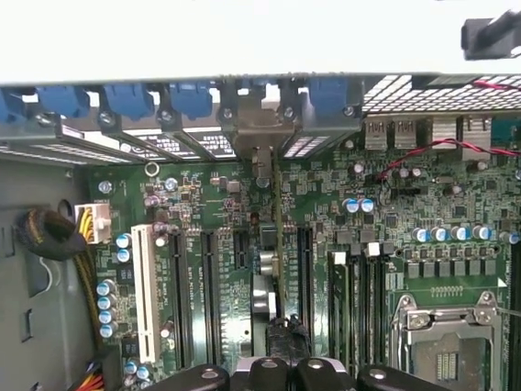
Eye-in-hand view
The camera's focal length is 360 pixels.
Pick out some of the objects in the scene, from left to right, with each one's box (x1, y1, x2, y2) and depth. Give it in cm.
1. black cable bundle: [16, 208, 102, 349]; 17.2 cm
2. blue plastic latch: [37, 85, 90, 117]; 10.9 cm
3. blue plastic latch: [104, 84, 154, 121]; 10.9 cm
4. white PCI slot: [131, 225, 161, 363]; 22.6 cm
5. black RAM slot: [168, 231, 194, 368]; 23.5 cm
6. blue plastic latch: [169, 82, 213, 120]; 11.1 cm
7. black RAM slot: [201, 232, 222, 364]; 23.4 cm
8. black RAM slot: [233, 229, 249, 270]; 23.2 cm
9. black RAM slot: [297, 228, 314, 348]; 23.2 cm
10. blue plastic latch: [308, 78, 349, 116]; 11.1 cm
11. black RAM slot: [345, 259, 362, 377]; 24.1 cm
12. black RAM slot: [357, 255, 372, 365]; 23.8 cm
13. black RAM slot: [371, 257, 387, 363]; 23.5 cm

